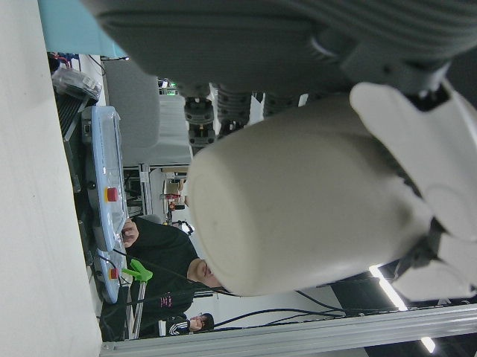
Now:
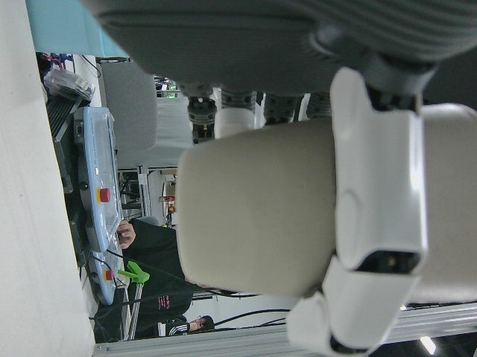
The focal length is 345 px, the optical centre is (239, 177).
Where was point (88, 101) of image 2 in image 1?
[95, 100]
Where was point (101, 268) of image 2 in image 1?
[106, 267]
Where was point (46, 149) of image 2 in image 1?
[57, 149]
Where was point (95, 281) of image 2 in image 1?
[100, 279]
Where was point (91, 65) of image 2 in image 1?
[96, 63]
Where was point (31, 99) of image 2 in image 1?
[43, 99]
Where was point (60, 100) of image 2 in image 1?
[68, 99]
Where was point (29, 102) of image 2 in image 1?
[41, 102]
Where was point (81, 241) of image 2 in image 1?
[88, 240]
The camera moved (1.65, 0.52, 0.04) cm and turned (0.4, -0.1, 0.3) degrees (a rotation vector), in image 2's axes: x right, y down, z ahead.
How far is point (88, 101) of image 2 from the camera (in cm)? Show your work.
In image 1: (95, 100)
Lens distortion: small
Without the rotation = (95, 100) rotated by (-0.4, 0.1, -0.3) degrees = (96, 103)
Disparity in x = 96 − 88 = 8 px, too small to triangulate
Estimated depth ≈ 72.6 cm
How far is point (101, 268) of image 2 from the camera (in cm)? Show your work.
In image 1: (106, 267)
Lens distortion: small
Without the rotation = (106, 267) rotated by (-0.4, 0.1, -0.3) degrees = (107, 270)
Disparity in x = 107 − 101 = 6 px, too small to triangulate
Estimated depth ≈ 91.4 cm
